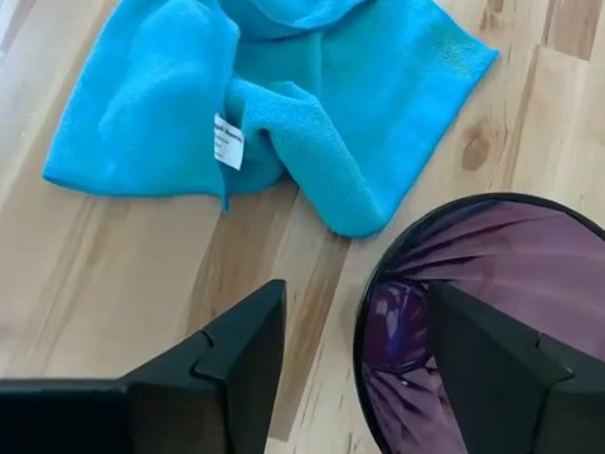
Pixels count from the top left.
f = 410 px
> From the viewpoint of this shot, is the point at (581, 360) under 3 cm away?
no
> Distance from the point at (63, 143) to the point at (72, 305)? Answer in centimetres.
around 10.3 cm
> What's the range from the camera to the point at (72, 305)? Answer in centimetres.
around 26.4 cm
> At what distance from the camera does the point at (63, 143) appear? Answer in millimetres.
around 265 mm
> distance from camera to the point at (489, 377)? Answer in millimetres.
around 72 mm
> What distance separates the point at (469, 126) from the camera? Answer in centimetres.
around 28.8 cm
